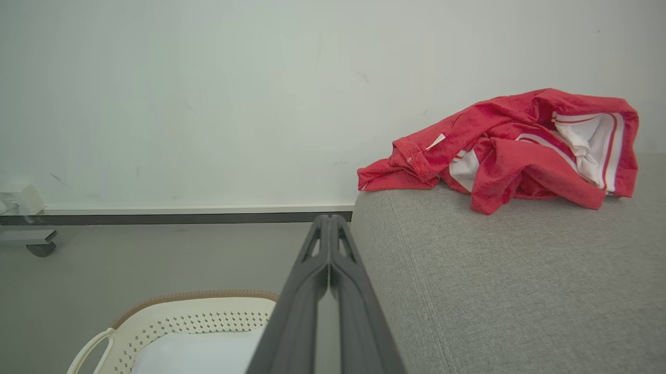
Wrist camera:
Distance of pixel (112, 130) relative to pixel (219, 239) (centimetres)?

It comes to 41 cm.

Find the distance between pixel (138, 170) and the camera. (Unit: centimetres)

It's 72 cm away.

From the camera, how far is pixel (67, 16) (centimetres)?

50 cm or so.

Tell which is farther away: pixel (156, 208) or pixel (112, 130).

Pixel (156, 208) is further away.

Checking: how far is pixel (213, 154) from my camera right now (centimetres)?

Looks like 70 cm.

